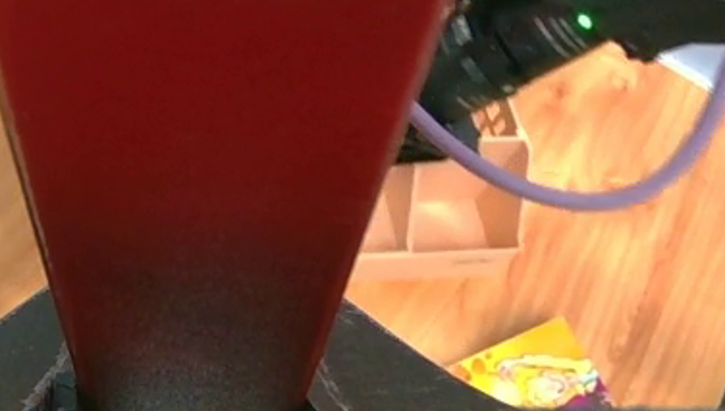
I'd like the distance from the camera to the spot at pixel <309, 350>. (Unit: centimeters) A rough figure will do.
8 cm
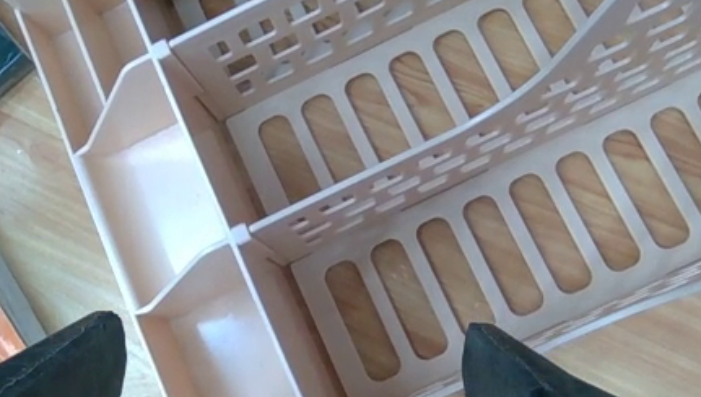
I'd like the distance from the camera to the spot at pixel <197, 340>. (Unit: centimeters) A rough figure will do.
32 cm
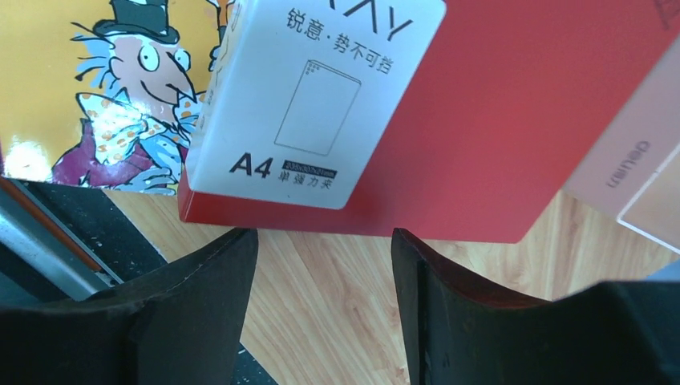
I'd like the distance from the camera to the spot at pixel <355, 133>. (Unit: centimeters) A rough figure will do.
12 cm
